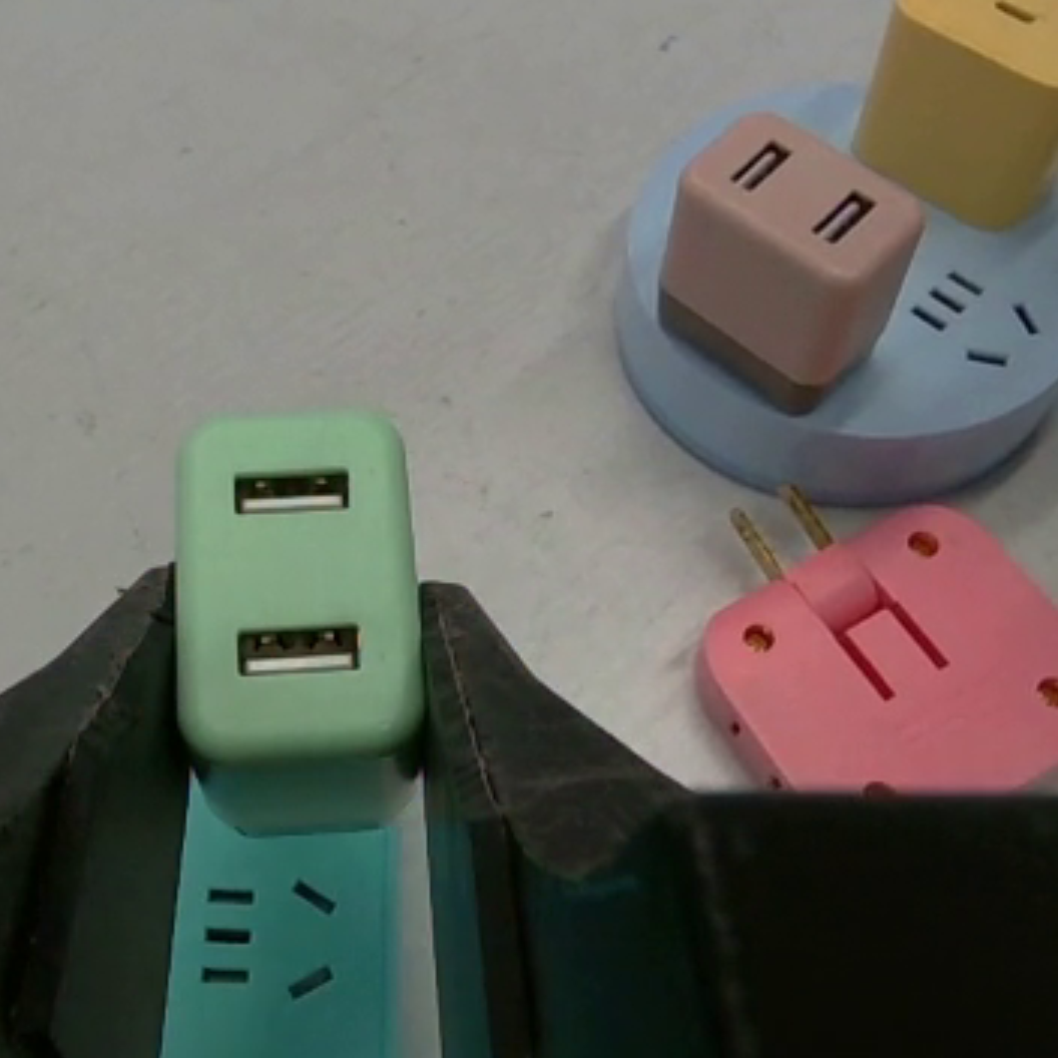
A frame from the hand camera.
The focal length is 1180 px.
### In a re-render with exponential distance fog, which would show stronger contrast, the teal power strip or the mint-green USB charger plug?
the mint-green USB charger plug

### Tapping the mint-green USB charger plug on its right edge sends it which way, toward the centre or away from the centre of the image?
away from the centre

### If the picture were flipped upside down, would the teal power strip be below the mint-green USB charger plug?
no

### Suppose a lens blur is added that grows stronger with distance from the camera. Which of the mint-green USB charger plug or the teal power strip would be less blurred?
the mint-green USB charger plug

### If I push the teal power strip from its left side, will it move away from the centre or toward the centre of the photo?
toward the centre

